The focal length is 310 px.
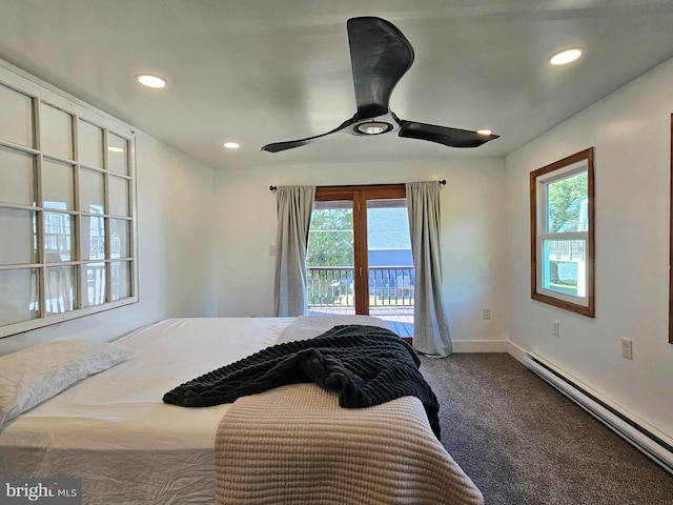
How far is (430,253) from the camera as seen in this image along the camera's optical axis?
361cm

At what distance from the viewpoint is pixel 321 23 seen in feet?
4.45

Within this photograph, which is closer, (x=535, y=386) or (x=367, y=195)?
(x=535, y=386)

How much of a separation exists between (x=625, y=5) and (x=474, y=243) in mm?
2645

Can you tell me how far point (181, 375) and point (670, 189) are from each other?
9.32 feet

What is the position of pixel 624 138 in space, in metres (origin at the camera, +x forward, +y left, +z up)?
(2.03, -1.89, 0.75)

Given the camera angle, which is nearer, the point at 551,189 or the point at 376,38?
the point at 376,38

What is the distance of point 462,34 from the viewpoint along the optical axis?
143 cm

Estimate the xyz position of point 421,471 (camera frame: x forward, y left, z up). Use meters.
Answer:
(1.03, -0.28, -0.73)

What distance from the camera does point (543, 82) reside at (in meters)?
1.92

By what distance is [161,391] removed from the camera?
1.40 meters

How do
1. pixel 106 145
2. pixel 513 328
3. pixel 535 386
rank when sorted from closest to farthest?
pixel 106 145
pixel 535 386
pixel 513 328

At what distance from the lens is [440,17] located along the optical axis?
52.1 inches

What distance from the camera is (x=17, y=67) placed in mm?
1647

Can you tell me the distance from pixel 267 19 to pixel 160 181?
6.83 feet

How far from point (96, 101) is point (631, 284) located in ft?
12.2

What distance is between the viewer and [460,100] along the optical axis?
2135 mm

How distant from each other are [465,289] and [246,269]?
8.94ft

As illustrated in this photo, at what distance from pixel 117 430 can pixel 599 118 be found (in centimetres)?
332

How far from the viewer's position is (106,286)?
88.5 inches

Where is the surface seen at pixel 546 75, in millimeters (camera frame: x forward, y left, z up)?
(1832, -1242, 1049)

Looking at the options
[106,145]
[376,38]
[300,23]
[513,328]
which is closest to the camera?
[376,38]

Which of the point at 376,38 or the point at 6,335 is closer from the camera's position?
the point at 376,38
